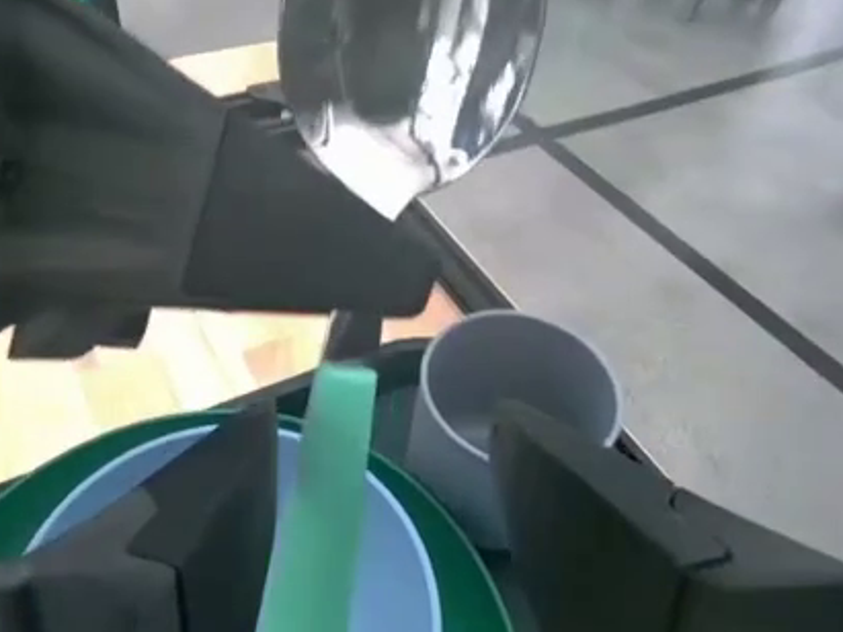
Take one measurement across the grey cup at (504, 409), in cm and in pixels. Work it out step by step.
Actual size ~ 9.6 cm
Edges: (426, 485), (579, 338)
Size in the image = sqrt((579 - 426)**2 + (485 - 338)**2) = 212 px
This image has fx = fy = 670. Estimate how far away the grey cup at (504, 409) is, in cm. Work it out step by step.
Depth = focal length * actual size / size in the image = 670 * 9.6 / 212 = 30.3 cm
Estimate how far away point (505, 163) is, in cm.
204.4
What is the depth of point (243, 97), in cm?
57.1
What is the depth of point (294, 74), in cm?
11.1
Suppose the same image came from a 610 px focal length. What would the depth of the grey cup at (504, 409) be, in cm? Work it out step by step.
Depth = focal length * actual size / size in the image = 610 * 9.6 / 212 = 27.6 cm
